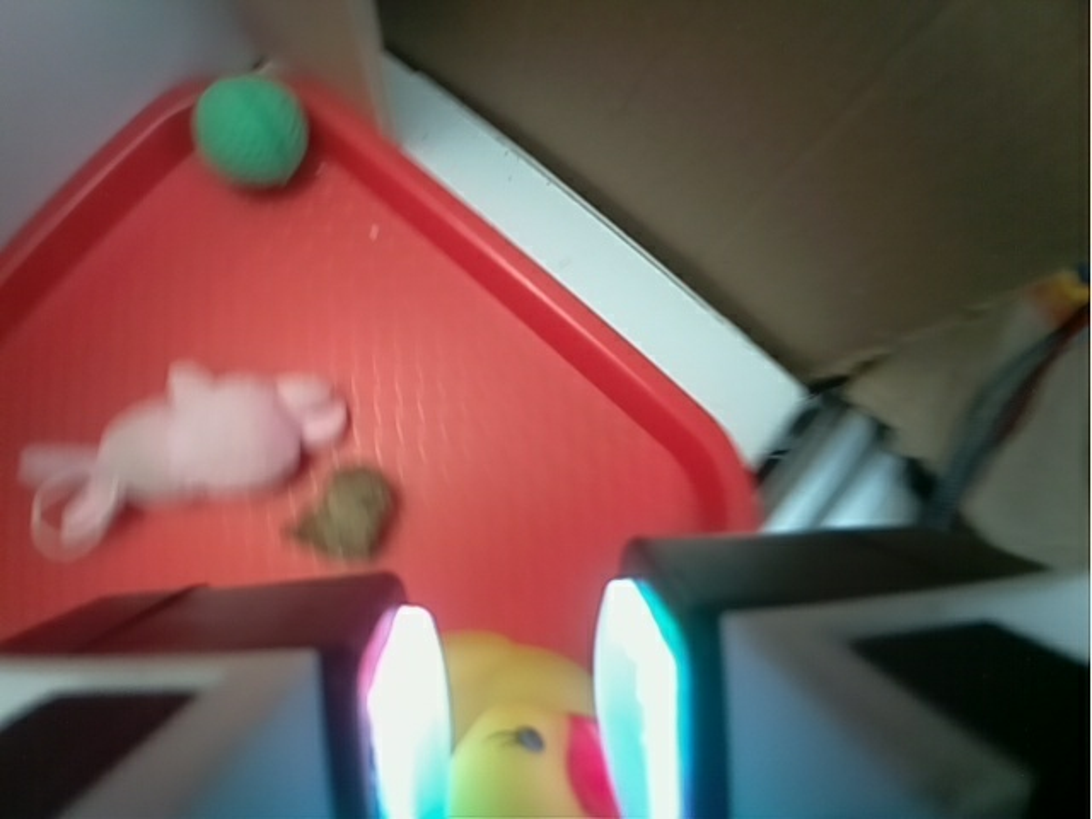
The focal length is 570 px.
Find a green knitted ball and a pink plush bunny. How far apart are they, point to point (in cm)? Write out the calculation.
Green knitted ball: pixel (248, 118), depth ≈ 19.0 cm
Pink plush bunny: pixel (232, 434), depth ≈ 17.7 cm
Offset across the image ≈ 11.0 cm
Depth offset = 19.0 − 17.7 = 1.3 cm
Distance = √(offset across the image² + depth offset²) = √(11.0² + 1.3²) = 11.1 cm
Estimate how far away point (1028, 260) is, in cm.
14.1
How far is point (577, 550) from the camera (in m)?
0.21
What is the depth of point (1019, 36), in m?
0.10
